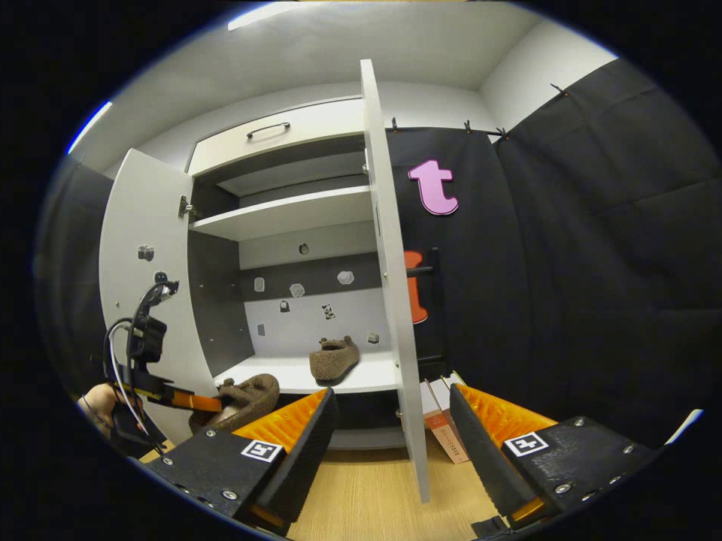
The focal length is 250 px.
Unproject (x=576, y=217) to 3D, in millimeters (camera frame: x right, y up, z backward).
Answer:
(809, 242, -617)

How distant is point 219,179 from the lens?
574 millimetres

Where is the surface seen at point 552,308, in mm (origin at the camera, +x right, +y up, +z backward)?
(796, -179, -760)

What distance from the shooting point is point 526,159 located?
86.1 centimetres

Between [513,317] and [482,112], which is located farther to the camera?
[482,112]

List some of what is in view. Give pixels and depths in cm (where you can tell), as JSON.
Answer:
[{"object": "cardboard box", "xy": [443, 425], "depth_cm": 38.9}, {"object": "handle", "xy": [271, 129], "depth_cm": 49.0}, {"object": "wooden floor", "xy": [363, 496]}, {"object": "higher shelf", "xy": [281, 215], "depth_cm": 56.8}]

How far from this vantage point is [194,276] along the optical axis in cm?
50.7

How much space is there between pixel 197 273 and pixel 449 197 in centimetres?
99.8

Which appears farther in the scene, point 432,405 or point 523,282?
point 523,282

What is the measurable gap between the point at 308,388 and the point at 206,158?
712 millimetres

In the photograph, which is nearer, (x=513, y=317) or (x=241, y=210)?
(x=241, y=210)

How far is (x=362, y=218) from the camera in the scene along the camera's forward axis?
0.70m

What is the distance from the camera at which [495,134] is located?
40.86 inches

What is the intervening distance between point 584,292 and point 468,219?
0.60 meters

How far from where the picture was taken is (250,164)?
1.757ft

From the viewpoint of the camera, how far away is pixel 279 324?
75.0cm

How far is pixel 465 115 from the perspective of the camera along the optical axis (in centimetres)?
129.3

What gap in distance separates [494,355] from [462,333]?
0.662 feet
